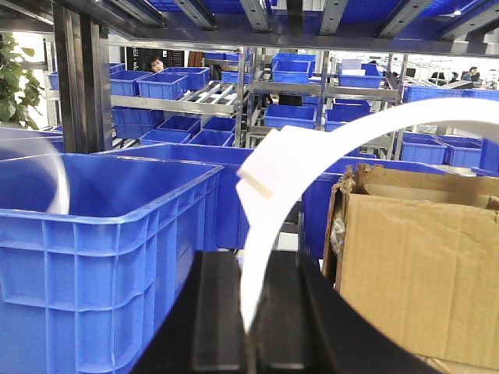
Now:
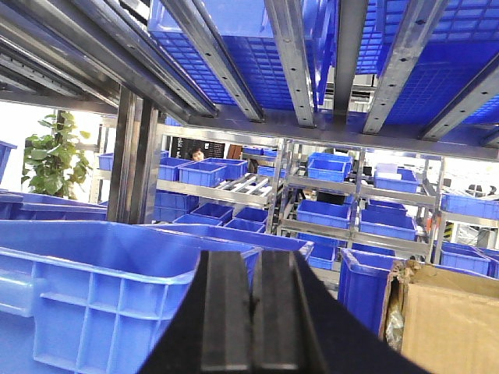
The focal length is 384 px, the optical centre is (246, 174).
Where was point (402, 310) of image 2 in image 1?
[344, 217]
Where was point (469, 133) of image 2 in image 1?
[425, 28]
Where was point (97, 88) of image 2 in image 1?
[26, 5]
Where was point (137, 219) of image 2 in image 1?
[97, 143]
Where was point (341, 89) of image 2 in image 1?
out of view
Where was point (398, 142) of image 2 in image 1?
[354, 42]
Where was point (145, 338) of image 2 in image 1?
[107, 273]
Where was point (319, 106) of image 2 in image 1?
[273, 7]
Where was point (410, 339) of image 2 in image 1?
[351, 241]
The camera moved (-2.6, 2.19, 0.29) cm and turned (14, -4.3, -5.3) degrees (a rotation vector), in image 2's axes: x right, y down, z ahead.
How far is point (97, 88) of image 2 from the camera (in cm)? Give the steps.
Same point in image 1: (26, 5)
Lens distortion: small
Without the rotation = (26, 5) rotated by (-14, 4.3, 5.3) degrees = (88, 96)
Parallax in x = 88 - 97 = -9 px, too small to triangulate
Depth ≈ 98.7 cm
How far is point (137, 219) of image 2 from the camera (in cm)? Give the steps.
Same point in image 1: (97, 143)
Lens distortion: small
Without the rotation = (97, 143) rotated by (-14, 4.3, 5.3) degrees = (128, 225)
Parallax in x = 128 - 137 = -9 px, too small to triangulate
Depth ≈ 108.8 cm
